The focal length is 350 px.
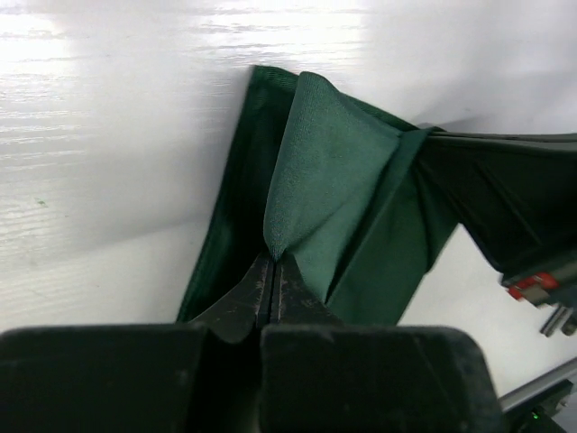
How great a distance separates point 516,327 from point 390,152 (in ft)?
0.972

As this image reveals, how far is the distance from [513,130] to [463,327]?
182mm

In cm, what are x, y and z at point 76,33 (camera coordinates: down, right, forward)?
(-6.4, -7.4, 11.9)

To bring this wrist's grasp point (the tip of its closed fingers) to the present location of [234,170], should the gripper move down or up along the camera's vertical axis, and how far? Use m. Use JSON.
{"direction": "up", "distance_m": 0.040}

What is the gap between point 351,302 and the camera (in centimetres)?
22.4

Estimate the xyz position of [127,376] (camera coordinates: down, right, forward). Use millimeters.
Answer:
(14, -14, 31)

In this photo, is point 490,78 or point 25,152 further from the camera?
point 490,78

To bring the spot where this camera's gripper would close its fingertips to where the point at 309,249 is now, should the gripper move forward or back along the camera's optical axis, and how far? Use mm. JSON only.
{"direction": "forward", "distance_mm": 35}

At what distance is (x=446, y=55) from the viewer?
18.7 cm

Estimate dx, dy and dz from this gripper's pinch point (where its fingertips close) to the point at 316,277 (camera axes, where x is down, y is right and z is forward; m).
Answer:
(0.015, 0.020, 0.046)

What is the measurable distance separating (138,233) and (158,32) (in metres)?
0.083

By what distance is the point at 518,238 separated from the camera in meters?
0.164

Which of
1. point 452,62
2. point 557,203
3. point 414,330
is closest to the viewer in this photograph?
point 414,330

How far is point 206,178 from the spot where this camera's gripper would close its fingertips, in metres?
0.050

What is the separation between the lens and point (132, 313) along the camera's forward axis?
174 millimetres

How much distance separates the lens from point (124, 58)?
0.420 feet

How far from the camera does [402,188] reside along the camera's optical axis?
205 millimetres

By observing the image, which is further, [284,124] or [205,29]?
[284,124]

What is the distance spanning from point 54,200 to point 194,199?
0.180ft

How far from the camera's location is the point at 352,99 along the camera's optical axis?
6.80 inches

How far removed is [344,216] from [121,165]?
11.3cm

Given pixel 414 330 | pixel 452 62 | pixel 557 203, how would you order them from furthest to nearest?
pixel 452 62 > pixel 557 203 > pixel 414 330

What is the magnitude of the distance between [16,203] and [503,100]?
26.2cm

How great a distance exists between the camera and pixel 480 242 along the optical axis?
177 mm

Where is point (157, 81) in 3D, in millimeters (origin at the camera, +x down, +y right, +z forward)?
(-54, -52, 136)

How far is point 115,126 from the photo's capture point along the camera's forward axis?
0.447 ft

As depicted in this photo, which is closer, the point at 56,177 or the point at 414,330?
the point at 414,330
